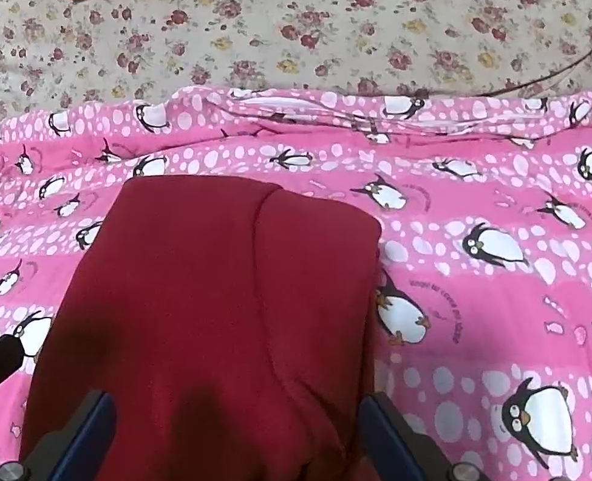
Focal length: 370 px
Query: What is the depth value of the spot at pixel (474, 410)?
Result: 17.3 centimeters
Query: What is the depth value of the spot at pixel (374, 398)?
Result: 10.3 centimeters
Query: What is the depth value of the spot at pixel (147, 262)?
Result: 20.0 centimeters
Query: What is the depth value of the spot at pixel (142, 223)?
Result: 22.3 centimeters
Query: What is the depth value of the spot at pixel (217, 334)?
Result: 16.7 centimeters
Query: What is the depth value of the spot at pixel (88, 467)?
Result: 7.2 centimeters
